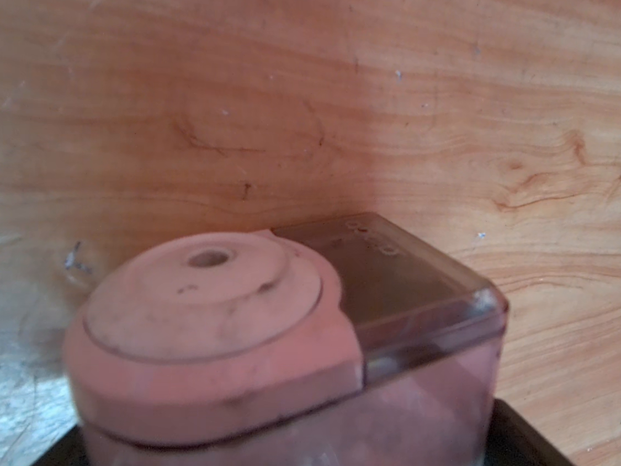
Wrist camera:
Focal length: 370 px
[request] How far is the pink sharpener @ <240, 335> from the end of the gripper fingers (cm)?
[reply] ~4.6 centimetres
